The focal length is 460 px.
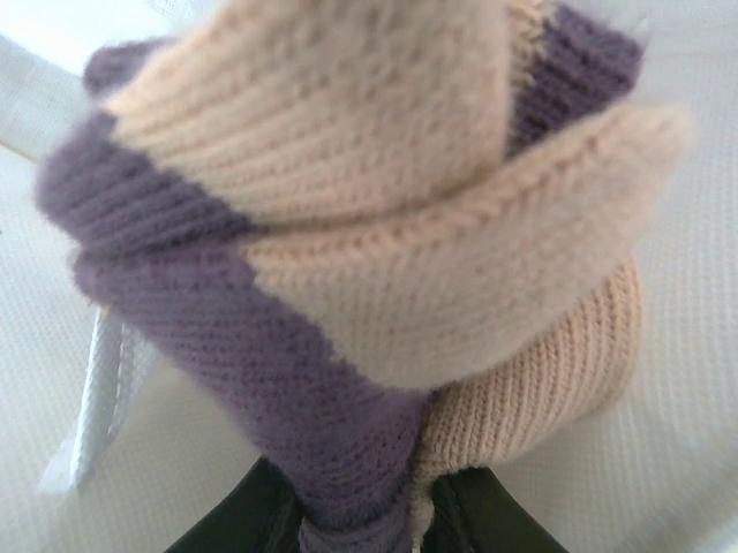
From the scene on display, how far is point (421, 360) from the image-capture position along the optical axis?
6.8 cm

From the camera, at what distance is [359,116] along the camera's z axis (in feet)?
0.164

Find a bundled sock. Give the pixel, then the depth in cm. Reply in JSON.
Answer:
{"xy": [346, 254], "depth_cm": 5.5}

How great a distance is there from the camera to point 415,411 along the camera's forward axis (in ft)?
0.258

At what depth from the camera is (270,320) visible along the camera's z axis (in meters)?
0.060

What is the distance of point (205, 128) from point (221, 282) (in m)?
0.019

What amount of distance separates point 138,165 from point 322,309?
0.092ft

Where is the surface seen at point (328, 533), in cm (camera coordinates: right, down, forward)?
(-0.7, 4.5, 7.8)

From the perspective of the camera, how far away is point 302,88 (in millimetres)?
48

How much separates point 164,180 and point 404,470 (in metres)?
0.061

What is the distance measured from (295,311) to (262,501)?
30 mm

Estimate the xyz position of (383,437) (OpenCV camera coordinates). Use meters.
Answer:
(0.003, 0.027, 0.076)

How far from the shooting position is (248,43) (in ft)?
0.151

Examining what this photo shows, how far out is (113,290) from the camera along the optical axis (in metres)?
0.059

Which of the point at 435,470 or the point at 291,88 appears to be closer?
the point at 291,88

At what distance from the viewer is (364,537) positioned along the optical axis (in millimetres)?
78

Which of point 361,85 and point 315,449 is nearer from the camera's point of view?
point 361,85
